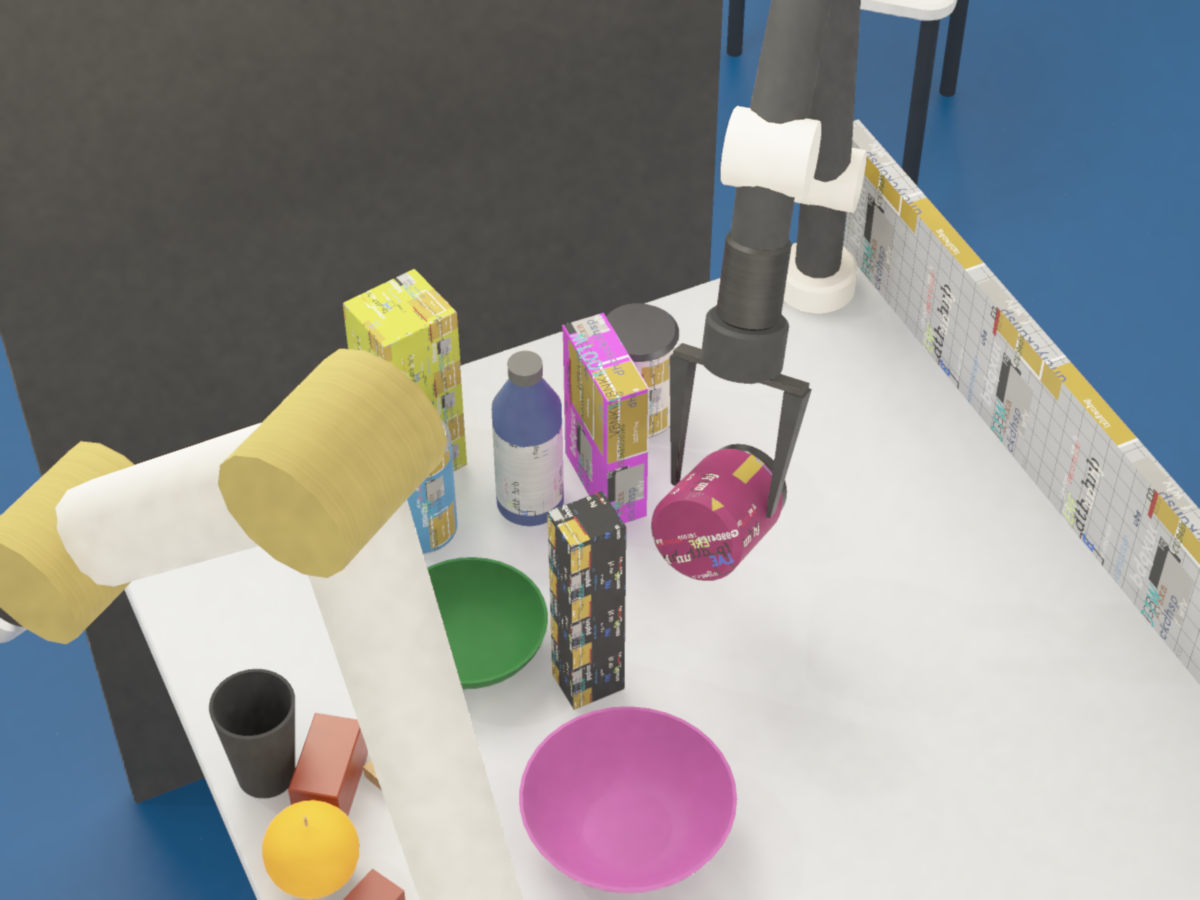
Question: Say the depth of the bowl at (488, 618).
Answer: 1.89 m

Question: The box at (606, 416) is how far from the camera?
Answer: 1.86 m

Question: how about the jar at (716, 513), is it farther than 3 m from the camera
True or false?
Answer: false

Question: Say whether the point at (694, 329) is located less than 4 m from the camera that shot this. True or false?
Answer: true

Question: Is the point at (564, 486) less than 4 m away from where the picture was taken? True or false?
Answer: true

Question: please estimate depth for the point at (431, 531)
Answer: 1.92 m

Question: Looking at this photo, what's the depth of the point at (741, 701)?
Answer: 1.84 m

